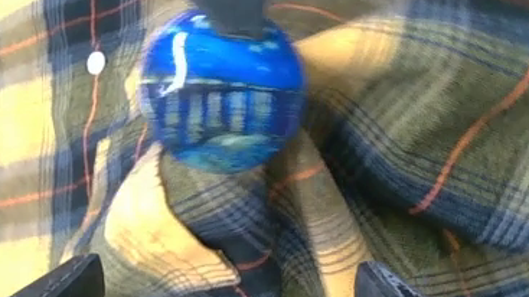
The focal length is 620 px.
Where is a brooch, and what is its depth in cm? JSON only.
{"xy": [222, 91], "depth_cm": 16.0}
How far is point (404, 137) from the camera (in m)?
0.185
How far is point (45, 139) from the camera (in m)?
0.375
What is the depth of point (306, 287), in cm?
22.9
